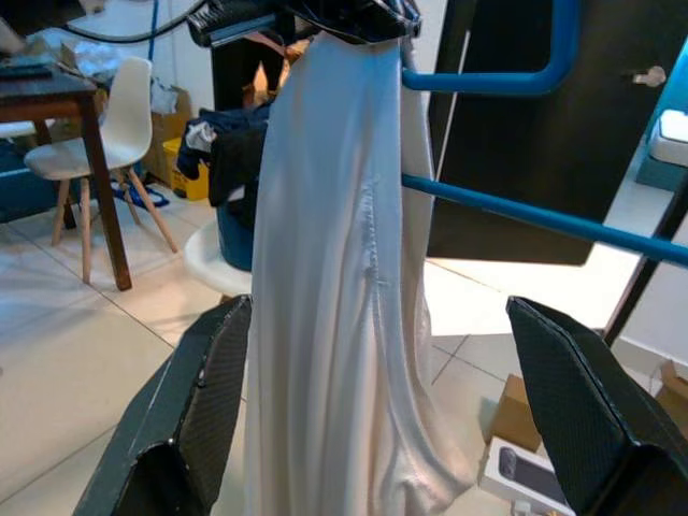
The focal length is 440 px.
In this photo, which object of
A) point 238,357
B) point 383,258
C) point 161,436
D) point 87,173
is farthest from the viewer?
point 87,173

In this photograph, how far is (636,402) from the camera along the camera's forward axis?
72 millimetres

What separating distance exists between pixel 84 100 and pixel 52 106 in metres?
0.080

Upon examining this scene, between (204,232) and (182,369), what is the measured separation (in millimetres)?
1077

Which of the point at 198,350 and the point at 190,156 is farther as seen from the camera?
the point at 190,156

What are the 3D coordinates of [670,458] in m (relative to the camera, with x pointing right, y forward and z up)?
(0.048, 0.063, -0.030)

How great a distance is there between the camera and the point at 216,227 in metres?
1.116

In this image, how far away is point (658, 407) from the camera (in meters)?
0.075

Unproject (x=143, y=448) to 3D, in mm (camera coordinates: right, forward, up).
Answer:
(-30, 64, -29)

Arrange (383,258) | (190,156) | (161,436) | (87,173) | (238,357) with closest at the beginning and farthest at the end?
(161,436) < (238,357) < (383,258) < (190,156) < (87,173)

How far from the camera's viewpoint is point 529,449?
1.001 meters

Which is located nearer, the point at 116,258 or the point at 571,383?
the point at 571,383

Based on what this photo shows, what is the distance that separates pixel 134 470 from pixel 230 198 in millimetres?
867

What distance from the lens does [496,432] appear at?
1.030m

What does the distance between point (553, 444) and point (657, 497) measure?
0.023m

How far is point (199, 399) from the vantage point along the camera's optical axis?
0.243ft

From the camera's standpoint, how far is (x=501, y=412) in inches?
39.46

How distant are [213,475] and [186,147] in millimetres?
914

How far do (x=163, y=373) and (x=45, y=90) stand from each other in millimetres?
1349

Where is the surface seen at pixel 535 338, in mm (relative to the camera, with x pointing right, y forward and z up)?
(43, 96, -19)

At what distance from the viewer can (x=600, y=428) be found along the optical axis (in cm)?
7.1

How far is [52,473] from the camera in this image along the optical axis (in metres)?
0.933

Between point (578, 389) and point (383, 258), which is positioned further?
point (383, 258)
